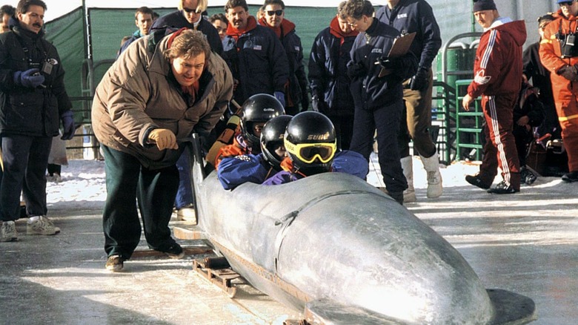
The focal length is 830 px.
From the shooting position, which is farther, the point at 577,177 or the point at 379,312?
the point at 577,177

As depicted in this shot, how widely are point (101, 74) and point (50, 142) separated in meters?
6.86

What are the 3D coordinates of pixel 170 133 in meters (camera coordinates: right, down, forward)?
(-0.69, -0.17, 4.84)

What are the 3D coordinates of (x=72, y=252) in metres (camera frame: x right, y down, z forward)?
(-1.57, 0.65, 6.05)

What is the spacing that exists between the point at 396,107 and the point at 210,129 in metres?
2.47

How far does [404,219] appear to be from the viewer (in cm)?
331

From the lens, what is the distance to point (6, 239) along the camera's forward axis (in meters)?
6.50

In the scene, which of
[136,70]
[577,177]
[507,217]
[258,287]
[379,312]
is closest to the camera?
[379,312]

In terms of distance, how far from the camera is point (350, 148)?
7.78 m

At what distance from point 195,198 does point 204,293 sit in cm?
83

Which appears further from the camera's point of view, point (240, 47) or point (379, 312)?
point (240, 47)

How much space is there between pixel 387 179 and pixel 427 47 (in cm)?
138

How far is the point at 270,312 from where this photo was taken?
13.4ft

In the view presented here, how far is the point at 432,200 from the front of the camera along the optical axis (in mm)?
8484

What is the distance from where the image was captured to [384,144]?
7559 millimetres

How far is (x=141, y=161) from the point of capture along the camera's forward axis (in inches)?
214

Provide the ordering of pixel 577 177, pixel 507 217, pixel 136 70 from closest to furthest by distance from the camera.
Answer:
pixel 136 70 < pixel 507 217 < pixel 577 177

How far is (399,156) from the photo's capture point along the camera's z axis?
25.2ft

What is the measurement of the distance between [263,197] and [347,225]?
0.86 metres

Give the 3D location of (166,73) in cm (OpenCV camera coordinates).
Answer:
(-75, -54, 509)

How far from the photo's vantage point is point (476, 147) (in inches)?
464

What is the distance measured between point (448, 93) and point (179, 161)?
21.1 ft

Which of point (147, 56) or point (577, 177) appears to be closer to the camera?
point (147, 56)
